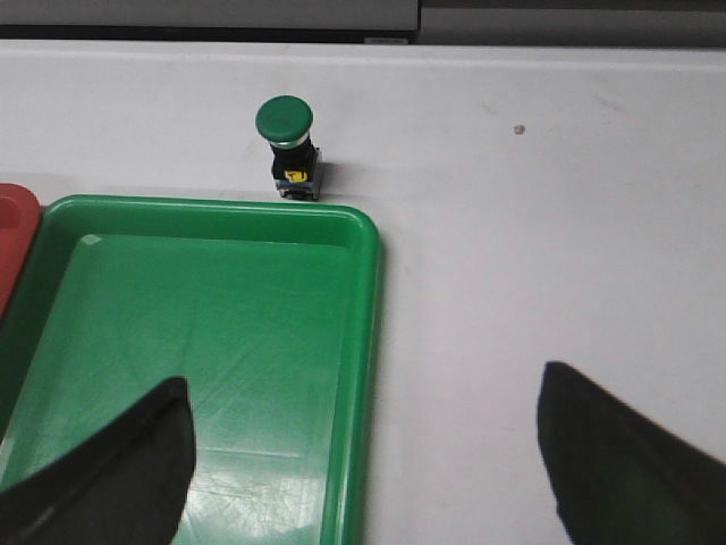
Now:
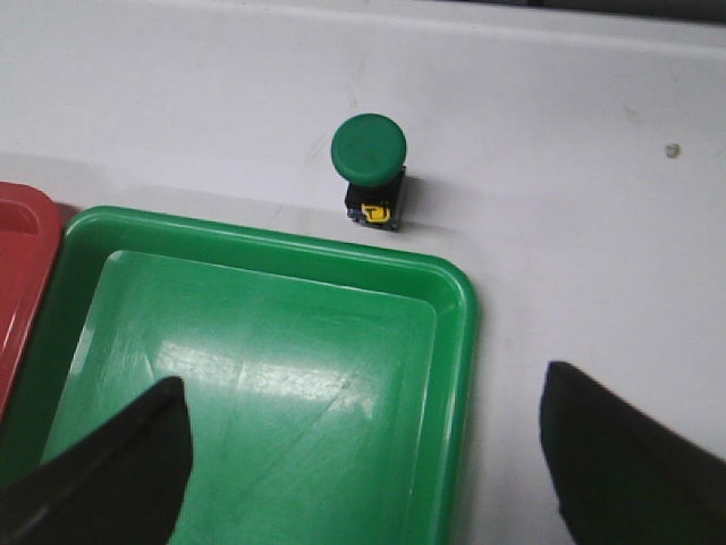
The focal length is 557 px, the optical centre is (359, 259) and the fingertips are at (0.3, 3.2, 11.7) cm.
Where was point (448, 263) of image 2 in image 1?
[356, 210]
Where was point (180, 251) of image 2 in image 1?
[140, 228]
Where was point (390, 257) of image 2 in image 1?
[310, 209]
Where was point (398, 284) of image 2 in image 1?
[318, 234]
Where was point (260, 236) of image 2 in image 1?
[205, 204]
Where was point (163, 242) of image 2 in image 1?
[125, 221]
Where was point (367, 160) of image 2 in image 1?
[282, 124]
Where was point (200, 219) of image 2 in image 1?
[155, 197]
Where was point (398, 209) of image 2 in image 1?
[317, 183]
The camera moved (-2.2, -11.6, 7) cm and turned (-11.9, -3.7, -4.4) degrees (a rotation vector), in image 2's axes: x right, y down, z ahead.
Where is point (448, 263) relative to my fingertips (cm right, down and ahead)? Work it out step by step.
Same point in image 1: (356, 210)
Lens distortion: small
With the camera's turn undone = (356, 210) rotated by (11.9, 3.7, 4.4) degrees = (401, 91)
Shift in y = 91 − 263 = -172 px
Pixels from centre = 91 − 259 = -168 px
Depth = (focal length × move down − pixels from centre × move ahead) ÷ shift = (557 × (-11.6) − (-168) × 7) ÷ (-172) = (-6461.2 − (-1176)) ÷ (-172) = -5285.2 ÷ (-172) = 30.7 cm
Right of the camera = (x − centre x) × depth ÷ focal length = (448 − 359) × 30.7 ÷ 557 = 4.9 cm
Down from the camera = (y − centre y) × depth ÷ focal length = (263 − 259) × 30.7 ÷ 557 = 0.2 cm
From the fingertips = (right, down, depth) − fingertips = (4.9, 0.2, 30.7) − (0.3, 3.2, 11.7) = (4.6, -3.0, 19.0) cm
Would the fingertips close on that exact spot? no
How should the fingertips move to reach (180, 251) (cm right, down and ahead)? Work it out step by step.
Same point in image 1: (140, 228)
Lens distortion: small
With the camera's turn undone = (140, 228) rotated by (11.9, 3.7, 4.4) degrees = (181, 95)
Shift in y = 95 − 251 = -156 px
Pixels from centre = 95 − 259 = -164 px
Depth = (focal length × move down − pixels from centre × move ahead) ÷ shift = (557 × (-11.6) − (-164) × 7) ÷ (-156) = (-6461.2 − (-1148)) ÷ (-156) = -5313.2 ÷ (-156) = 34.1 cm
Right of the camera = (x − centre x) × depth ÷ focal length = (180 − 359) × 34.1 ÷ 557 = -11.0 cm
Down from the camera = (y − centre y) × depth ÷ focal length = (251 − 259) × 34.1 ÷ 557 = -0.5 cm
From the fingertips = (right, down, depth) − fingertips = (-11.0, -0.5, 34.1) − (0.3, 3.2, 11.7) = (-11.3, -3.7, 22.4) cm
Would the fingertips close on that exact spot? no
